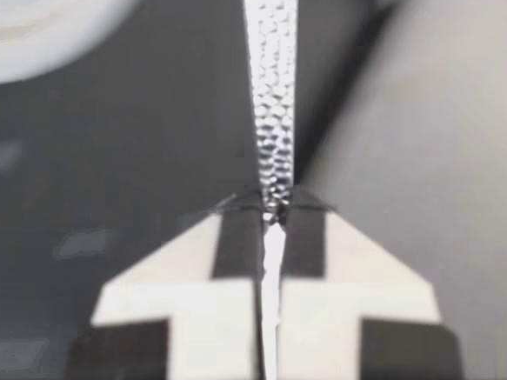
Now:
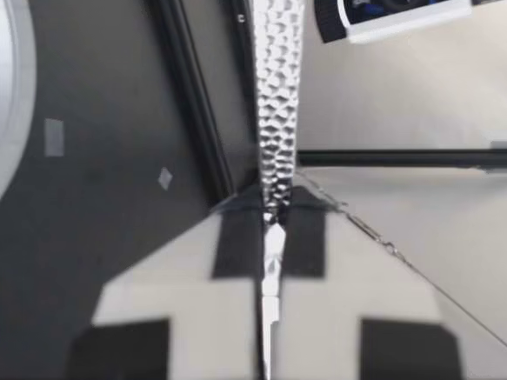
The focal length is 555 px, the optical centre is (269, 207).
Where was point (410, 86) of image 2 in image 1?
out of view
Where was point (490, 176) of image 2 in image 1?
out of view
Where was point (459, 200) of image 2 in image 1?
out of view
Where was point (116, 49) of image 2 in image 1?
out of view
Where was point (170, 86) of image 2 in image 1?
out of view
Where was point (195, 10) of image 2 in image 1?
out of view
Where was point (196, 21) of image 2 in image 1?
out of view
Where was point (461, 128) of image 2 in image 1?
out of view
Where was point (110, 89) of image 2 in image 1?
out of view
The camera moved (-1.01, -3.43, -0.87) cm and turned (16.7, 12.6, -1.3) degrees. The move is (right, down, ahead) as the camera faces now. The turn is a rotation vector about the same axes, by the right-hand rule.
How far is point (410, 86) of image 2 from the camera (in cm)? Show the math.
In image 1: out of view, so can't triangulate
Depth ≈ 78.8 cm
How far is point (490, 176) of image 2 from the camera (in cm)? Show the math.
In image 1: out of view, so can't triangulate
Depth ≈ 74.5 cm
